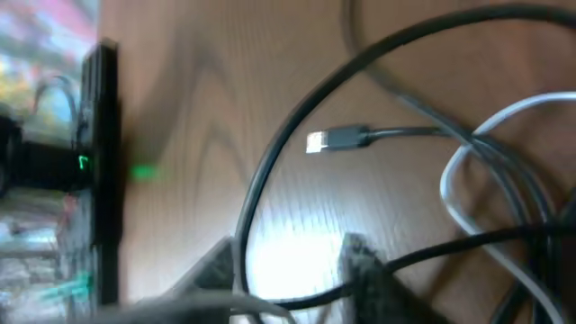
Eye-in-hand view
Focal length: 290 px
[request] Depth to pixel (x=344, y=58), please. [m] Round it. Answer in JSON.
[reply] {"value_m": 0.21}
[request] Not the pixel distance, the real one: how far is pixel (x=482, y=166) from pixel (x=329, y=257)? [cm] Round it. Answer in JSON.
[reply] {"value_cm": 10}
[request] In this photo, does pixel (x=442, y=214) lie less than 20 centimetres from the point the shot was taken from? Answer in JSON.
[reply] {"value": true}
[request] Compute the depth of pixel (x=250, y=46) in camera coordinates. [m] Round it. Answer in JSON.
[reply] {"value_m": 0.27}
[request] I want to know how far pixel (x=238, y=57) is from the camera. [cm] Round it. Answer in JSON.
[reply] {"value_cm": 27}
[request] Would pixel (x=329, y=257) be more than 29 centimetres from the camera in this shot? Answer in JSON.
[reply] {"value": false}
